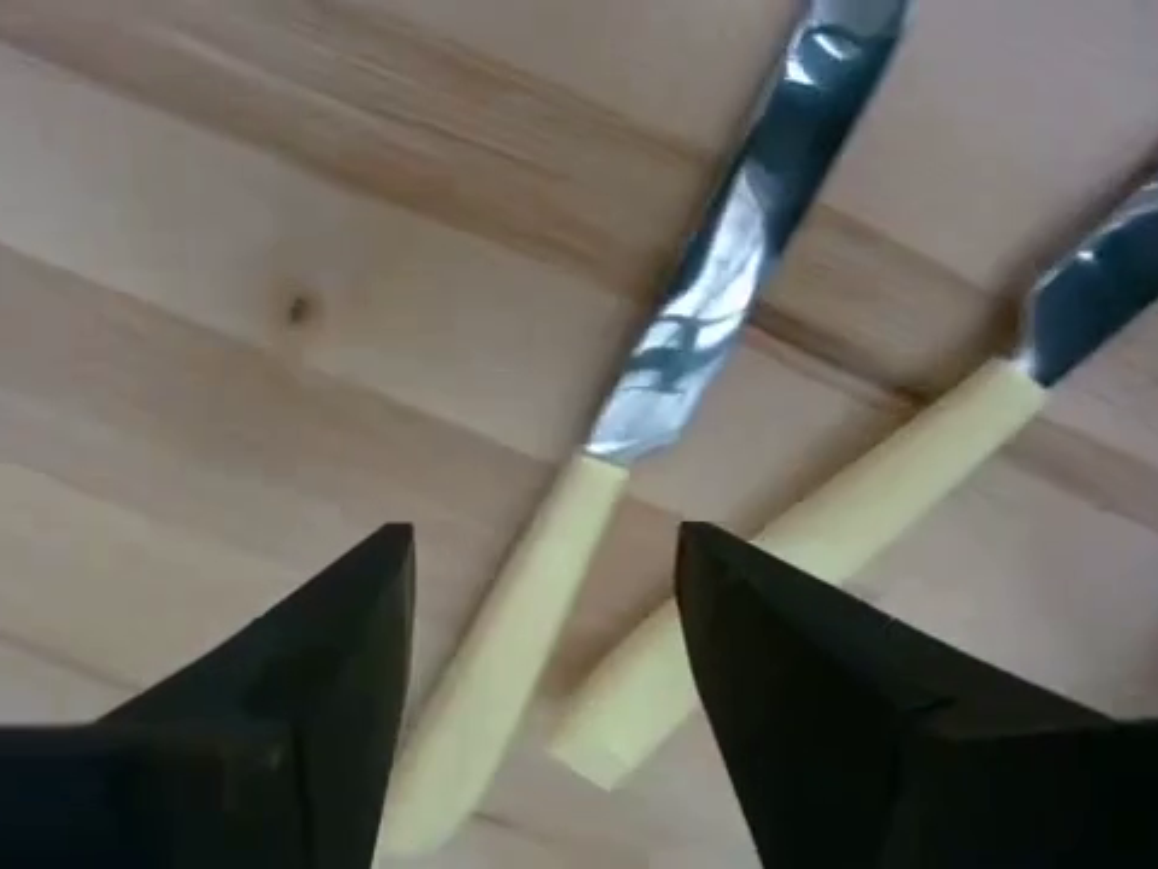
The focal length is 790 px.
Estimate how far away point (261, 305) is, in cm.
13.7
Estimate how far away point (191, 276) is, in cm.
13.5
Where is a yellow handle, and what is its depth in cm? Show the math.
Position in the image: (464, 732)
Edges: (464, 638), (538, 677)
Span in pixels = √((538 - 464)² + (677 - 638)²) = 84 px
Physical span ≈ 1.8 cm
Depth = focal length · physical span / span in pixels = 790 · 1.8 / 84 = 16.9 cm
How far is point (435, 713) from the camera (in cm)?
17.7
